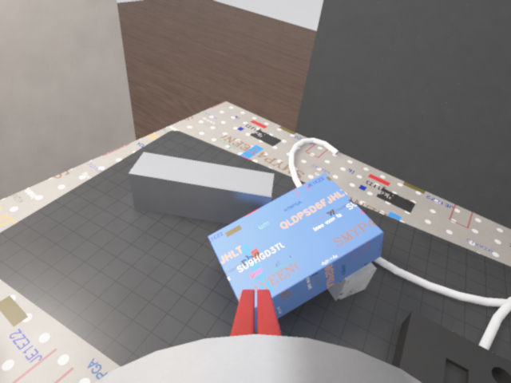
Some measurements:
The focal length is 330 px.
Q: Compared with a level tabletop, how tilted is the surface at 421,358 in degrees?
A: 0 deg.
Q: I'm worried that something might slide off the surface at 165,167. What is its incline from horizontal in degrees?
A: 0 deg.
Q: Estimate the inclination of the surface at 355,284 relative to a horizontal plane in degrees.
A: 90 deg.
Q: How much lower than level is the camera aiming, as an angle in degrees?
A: 40 deg.
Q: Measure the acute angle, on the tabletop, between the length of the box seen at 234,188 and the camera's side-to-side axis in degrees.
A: 7 deg.
